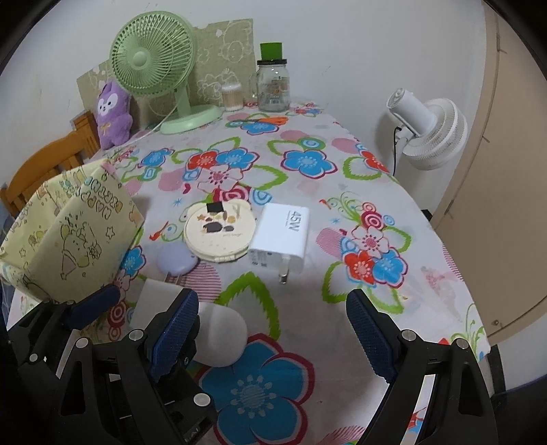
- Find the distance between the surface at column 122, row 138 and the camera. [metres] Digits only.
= 0.442
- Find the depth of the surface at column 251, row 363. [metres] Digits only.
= 0.130
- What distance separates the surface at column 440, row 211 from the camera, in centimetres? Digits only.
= 96.4
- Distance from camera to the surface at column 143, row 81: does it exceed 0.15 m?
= yep
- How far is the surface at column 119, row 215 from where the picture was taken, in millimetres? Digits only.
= 181
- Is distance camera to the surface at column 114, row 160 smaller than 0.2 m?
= nope
